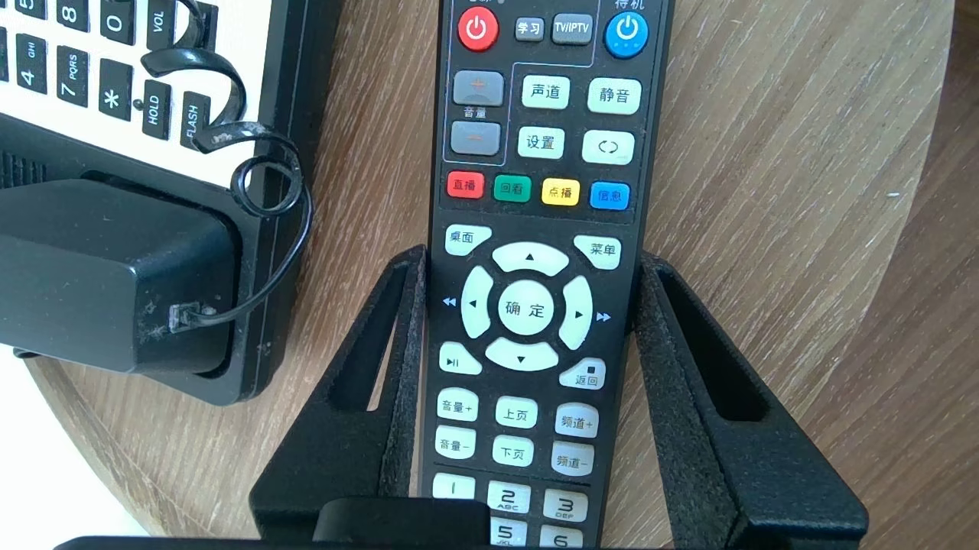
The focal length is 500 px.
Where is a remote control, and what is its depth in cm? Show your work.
Position in the image: (535, 228)
Edge pixels: (430, 264), (636, 275)
Size in the image = √((636 - 430)² + (275 - 264)²) = 206 px
Physical size ≈ 4.9 cm
Depth = focal length × physical size / size in the image = 500 × 4.9 / 206 = 11.9 cm
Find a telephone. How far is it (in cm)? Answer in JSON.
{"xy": [114, 83], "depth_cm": 14.0}
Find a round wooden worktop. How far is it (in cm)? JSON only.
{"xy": [780, 191], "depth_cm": 12.8}
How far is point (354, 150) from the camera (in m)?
0.166
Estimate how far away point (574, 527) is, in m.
0.130
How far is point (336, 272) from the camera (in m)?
0.179
